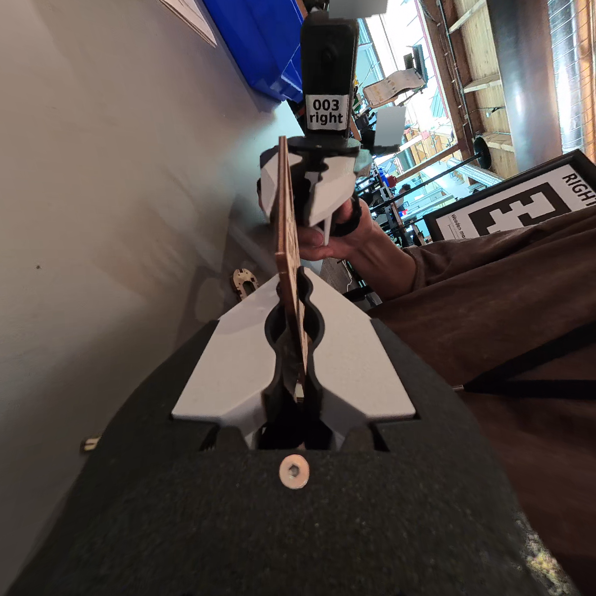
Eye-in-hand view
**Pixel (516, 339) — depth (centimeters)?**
The depth is 27.8cm.

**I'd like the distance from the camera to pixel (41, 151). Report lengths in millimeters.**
Pixel (41, 151) sits about 107mm away.

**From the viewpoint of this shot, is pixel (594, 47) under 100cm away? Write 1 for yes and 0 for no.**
0

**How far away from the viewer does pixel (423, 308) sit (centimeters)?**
The depth is 36.4cm.

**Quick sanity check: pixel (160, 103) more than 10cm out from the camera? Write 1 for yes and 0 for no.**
1

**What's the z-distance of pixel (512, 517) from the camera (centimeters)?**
About 4.7cm.

